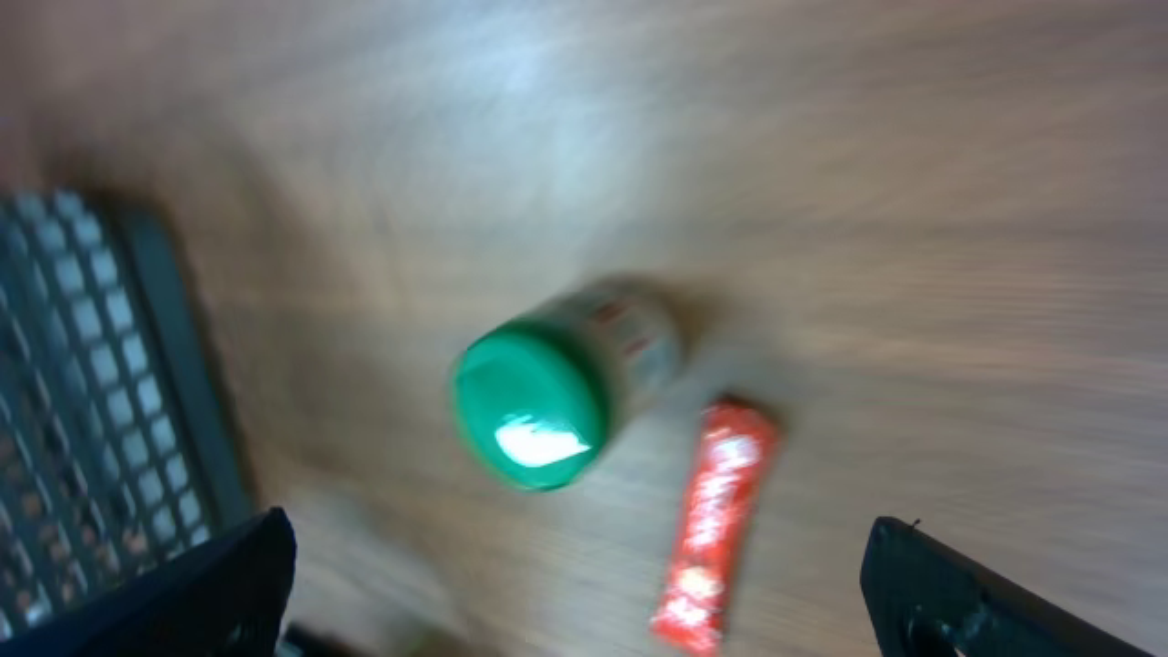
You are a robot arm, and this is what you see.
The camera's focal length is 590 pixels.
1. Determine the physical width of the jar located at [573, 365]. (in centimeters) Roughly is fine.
6 cm
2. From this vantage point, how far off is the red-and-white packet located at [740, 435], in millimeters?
264 mm
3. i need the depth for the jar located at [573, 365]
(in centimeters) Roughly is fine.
22 cm
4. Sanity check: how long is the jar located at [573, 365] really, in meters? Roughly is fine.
0.11 m
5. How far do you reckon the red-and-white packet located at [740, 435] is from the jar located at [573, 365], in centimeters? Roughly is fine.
9 cm
